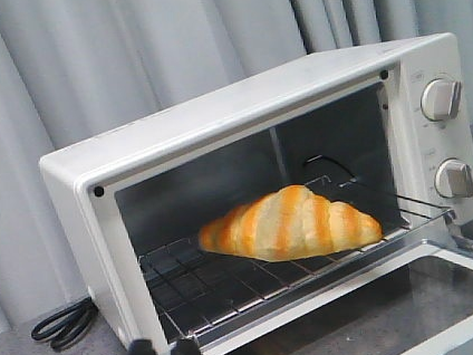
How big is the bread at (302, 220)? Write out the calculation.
Actual size ≈ 14.9 cm
Endpoints: (199, 236), (361, 212)
Apparent size = √((361 − 199)² + (236 − 212)²) = 164 px
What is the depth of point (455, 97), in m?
0.47
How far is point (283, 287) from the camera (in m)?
0.49
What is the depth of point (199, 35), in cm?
69.4
